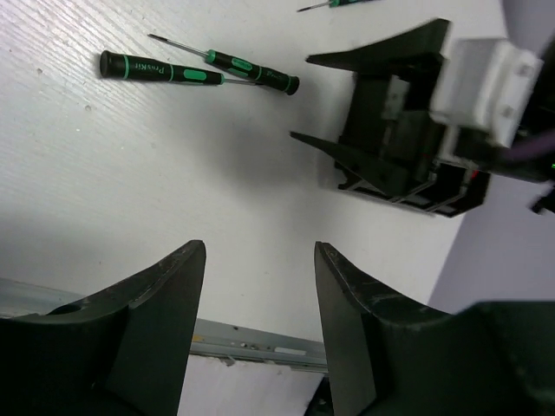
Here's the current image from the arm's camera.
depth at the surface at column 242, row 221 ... 36 cm
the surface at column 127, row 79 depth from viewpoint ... 25 cm
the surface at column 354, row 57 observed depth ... 26 cm
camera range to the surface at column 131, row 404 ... 8 cm
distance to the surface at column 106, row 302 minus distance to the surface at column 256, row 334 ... -34 cm
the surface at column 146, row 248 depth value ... 30 cm
